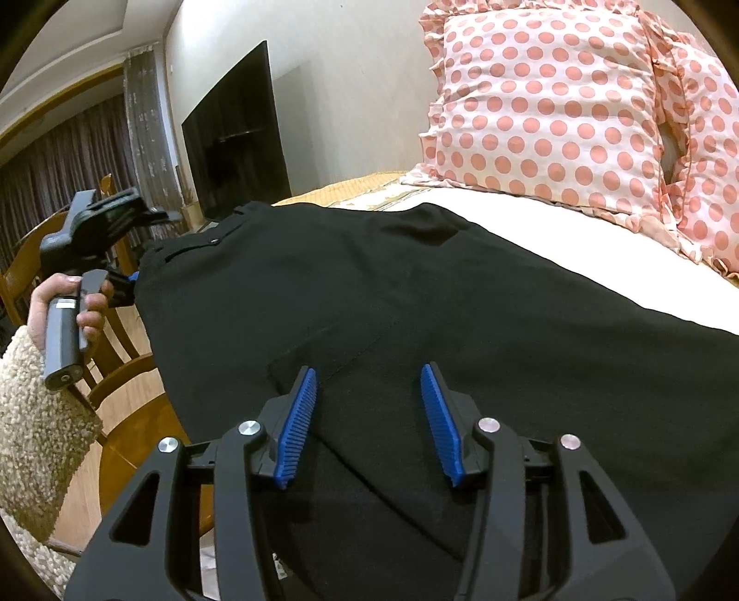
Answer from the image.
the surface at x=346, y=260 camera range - 21.4 centimeters.
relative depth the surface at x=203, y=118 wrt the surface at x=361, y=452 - 86.4 centimeters.
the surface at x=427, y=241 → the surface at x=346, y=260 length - 6.8 centimeters.
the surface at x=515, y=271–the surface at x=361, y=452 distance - 14.5 centimeters.
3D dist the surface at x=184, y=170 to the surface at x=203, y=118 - 150.9 centimeters.
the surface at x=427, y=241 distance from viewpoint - 22.6 centimeters.
